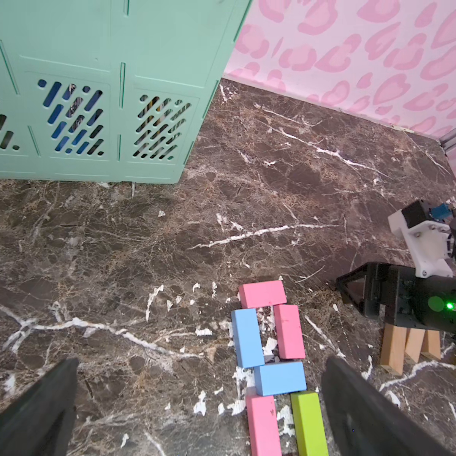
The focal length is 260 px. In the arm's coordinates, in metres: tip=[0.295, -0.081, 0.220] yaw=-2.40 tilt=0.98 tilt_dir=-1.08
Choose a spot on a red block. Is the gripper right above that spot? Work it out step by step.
Red block: pixel (289, 334)
Where the gripper would land: (132, 367)
Offset right in the picture ≈ 0.188 m
Offset up in the picture ≈ 0.033 m
Picture right, in the arm's axes = (cos(yaw), sin(yaw)) = (cos(-2.40), sin(-2.40)) = (-0.737, -0.675)
Picture up, in the arm's axes = (-sin(yaw), cos(yaw)) = (0.675, -0.737)
Move = offset right * picture right + offset up * picture up = 0.188 * (-0.737, -0.675) + 0.033 * (0.675, -0.737) = (-0.116, -0.151) m
Target = tip + move = (0.295, -0.081) + (-0.116, -0.151) = (0.179, -0.232) m
Length of the move = sqrt((-0.116)^2 + (-0.151)^2) = 0.190 m
Lined up (within 0.02 m)? 0.190 >= 0.02, so no
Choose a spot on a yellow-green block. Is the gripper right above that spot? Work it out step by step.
Yellow-green block: pixel (304, 399)
Where the gripper would land: (132, 367)
Offset right in the picture ≈ 0.198 m
Offset up in the picture ≈ -0.033 m
Picture right, in the arm's axes = (cos(yaw), sin(yaw)) = (cos(-2.40), sin(-2.40)) = (-0.737, -0.675)
Picture up, in the arm's axes = (-sin(yaw), cos(yaw)) = (0.675, -0.737)
Move = offset right * picture right + offset up * picture up = 0.198 * (-0.737, -0.675) + (-0.033) * (0.675, -0.737) = (-0.168, -0.109) m
Target = tip + move = (0.295, -0.081) + (-0.168, -0.109) = (0.127, -0.190) m
Length of the move = sqrt((-0.168)^2 + (-0.109)^2) = 0.200 m
Lined up (within 0.02 m)? 0.200 >= 0.02, so no
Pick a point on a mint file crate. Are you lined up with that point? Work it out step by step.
Mint file crate: pixel (66, 89)
Where the gripper would land: (132, 367)
Offset right in the picture ≈ -0.093 m
Offset up in the picture ≈ 0.193 m
Picture right, in the arm's axes = (cos(yaw), sin(yaw)) = (cos(-2.40), sin(-2.40)) = (-0.737, -0.675)
Picture up, in the arm's axes = (-sin(yaw), cos(yaw)) = (0.675, -0.737)
Move = offset right * picture right + offset up * picture up = -0.093 * (-0.737, -0.675) + 0.193 * (0.675, -0.737) = (0.199, -0.079) m
Target = tip + move = (0.295, -0.081) + (0.199, -0.079) = (0.494, -0.160) m
Length of the move = sqrt(0.199^2 + (-0.079)^2) = 0.214 m
Lined up (within 0.02 m)? 0.214 >= 0.02, so no
